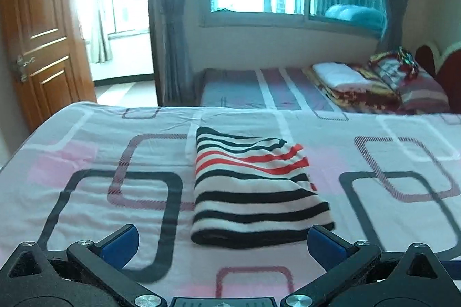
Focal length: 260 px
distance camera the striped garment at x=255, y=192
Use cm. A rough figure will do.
41 cm.
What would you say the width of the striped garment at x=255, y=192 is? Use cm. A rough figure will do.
20 cm.
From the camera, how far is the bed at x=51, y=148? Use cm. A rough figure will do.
56 cm.
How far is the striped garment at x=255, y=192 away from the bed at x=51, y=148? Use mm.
525 mm.
